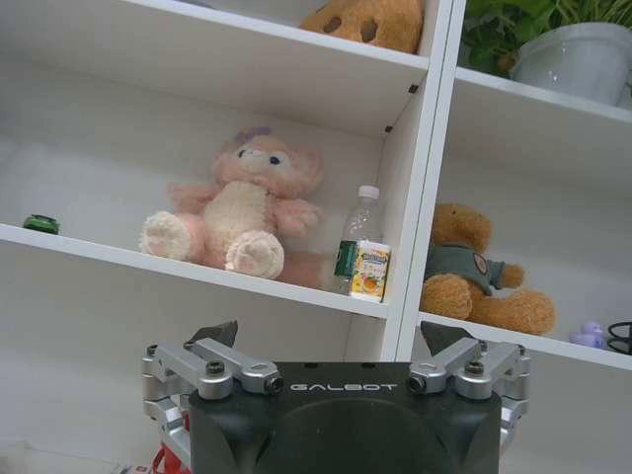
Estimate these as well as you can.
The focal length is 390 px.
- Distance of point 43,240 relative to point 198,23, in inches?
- roughly 13.7 inches
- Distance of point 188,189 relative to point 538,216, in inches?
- roughly 26.4 inches
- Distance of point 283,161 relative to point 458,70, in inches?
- roughly 11.6 inches
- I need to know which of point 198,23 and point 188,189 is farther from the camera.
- Point 188,189 lies farther out.
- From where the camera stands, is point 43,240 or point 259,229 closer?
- Closer: point 43,240
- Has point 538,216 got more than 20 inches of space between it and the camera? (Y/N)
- Y.
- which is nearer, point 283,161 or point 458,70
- Point 458,70 is nearer the lens.
